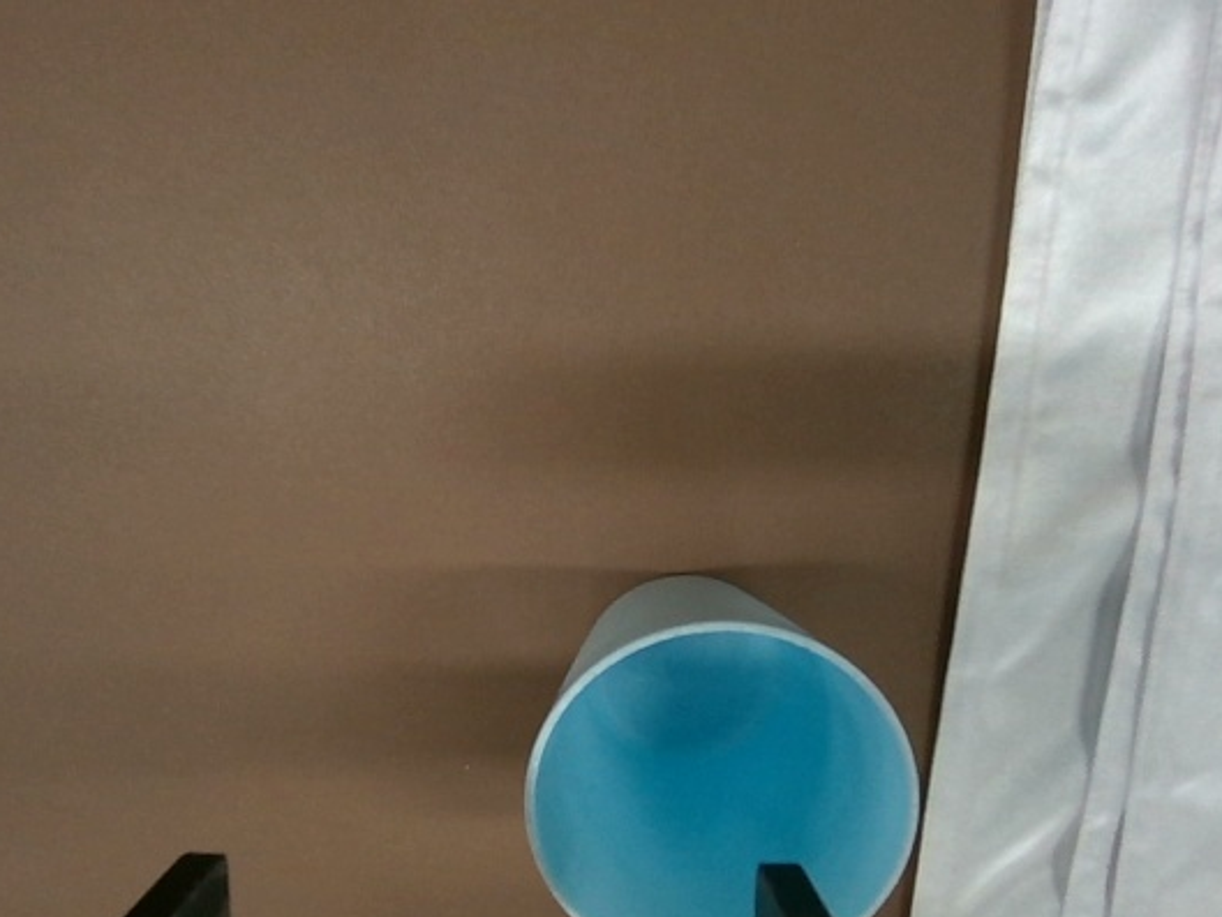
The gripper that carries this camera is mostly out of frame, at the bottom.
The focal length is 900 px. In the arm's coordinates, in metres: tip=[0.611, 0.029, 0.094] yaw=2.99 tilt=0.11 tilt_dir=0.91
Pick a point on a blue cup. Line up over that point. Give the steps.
Blue cup: at (710, 744)
Spot straight below the gripper: (532, 717)
Error right in the picture ~ 0.051 m
Error up in the picture ~ -0.008 m
Picture right, in the arm's axes = (cos(yaw), sin(yaw)) = (cos(2.99), sin(2.99)) = (-0.989, 0.151)
Picture up, in the arm's axes = (-sin(yaw), cos(yaw)) = (-0.151, -0.989)
Move = error right * picture right + error up * picture up = 0.051 * (-0.989, 0.151) + (-0.008) * (-0.151, -0.989) = (-0.049, 0.016) m
Target = tip + move = (0.611, 0.029) + (-0.049, 0.016) = (0.562, 0.045) m
Distance to move = sqrt((-0.049)**2 + 0.016**2) = 0.052 m
Lined up before moving (within 0.02 m)? 0.052 >= 0.02, so no
